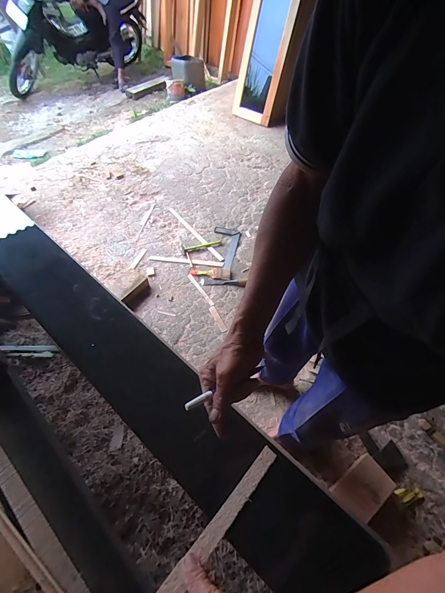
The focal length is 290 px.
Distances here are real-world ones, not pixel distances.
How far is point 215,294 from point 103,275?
0.587 metres

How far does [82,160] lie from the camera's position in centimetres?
209.7

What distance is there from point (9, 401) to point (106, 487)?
1.521ft

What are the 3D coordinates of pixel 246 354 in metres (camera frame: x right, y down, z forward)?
(0.035, 0.080, 0.414)

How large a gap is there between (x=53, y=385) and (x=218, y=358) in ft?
3.263

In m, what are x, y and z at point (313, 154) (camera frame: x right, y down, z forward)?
(0.095, -0.148, 0.293)

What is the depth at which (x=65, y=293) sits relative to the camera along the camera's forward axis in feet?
2.103

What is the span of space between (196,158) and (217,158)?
0.523 ft

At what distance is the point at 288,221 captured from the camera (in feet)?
1.295

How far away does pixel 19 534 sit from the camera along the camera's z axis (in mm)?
433

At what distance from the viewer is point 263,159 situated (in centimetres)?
219.1

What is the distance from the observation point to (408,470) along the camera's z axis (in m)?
1.022

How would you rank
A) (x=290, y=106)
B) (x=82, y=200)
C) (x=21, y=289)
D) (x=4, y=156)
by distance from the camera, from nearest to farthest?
(x=290, y=106)
(x=21, y=289)
(x=82, y=200)
(x=4, y=156)

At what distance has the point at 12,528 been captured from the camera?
435 mm

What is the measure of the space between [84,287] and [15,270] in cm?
17.2

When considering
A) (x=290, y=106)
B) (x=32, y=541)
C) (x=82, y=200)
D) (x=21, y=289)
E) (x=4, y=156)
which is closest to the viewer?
(x=290, y=106)

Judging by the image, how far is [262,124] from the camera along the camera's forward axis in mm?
2479

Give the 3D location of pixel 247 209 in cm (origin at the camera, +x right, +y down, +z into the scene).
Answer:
(16.1, -57.0, 185.6)

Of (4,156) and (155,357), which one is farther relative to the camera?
(4,156)

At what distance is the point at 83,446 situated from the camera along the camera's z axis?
0.955 m

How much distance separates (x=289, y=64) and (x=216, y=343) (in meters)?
2.342

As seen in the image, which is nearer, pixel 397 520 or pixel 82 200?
pixel 397 520
